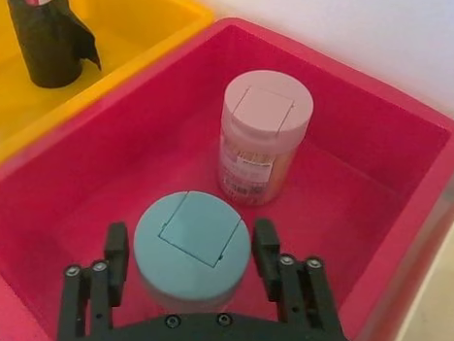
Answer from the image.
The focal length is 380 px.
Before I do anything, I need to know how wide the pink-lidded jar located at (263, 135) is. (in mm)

45

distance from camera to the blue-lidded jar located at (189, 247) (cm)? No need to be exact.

16

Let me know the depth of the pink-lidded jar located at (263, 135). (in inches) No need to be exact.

8

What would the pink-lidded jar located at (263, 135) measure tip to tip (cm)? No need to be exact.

9

